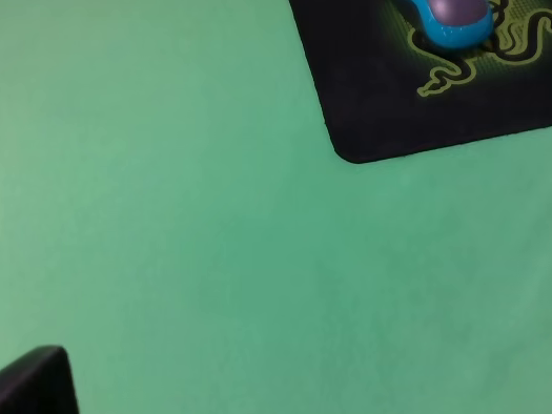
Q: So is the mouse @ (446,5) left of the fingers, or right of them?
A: Right!
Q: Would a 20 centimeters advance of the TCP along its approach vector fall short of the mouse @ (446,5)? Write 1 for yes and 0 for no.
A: 1
